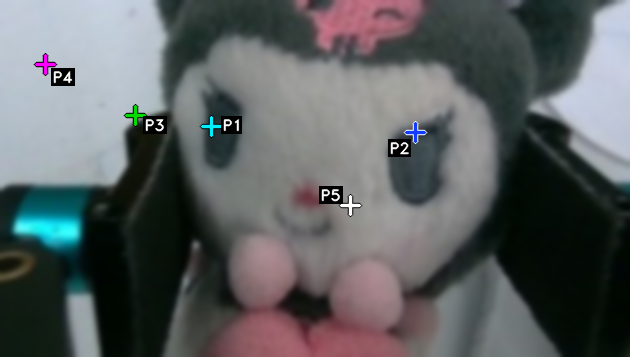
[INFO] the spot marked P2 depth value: 76mm.
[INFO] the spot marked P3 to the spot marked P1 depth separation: 160mm.
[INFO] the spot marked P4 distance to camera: 253mm.
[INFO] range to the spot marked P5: 77mm.
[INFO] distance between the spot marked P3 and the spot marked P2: 186mm.
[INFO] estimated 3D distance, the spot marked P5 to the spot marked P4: 222mm.
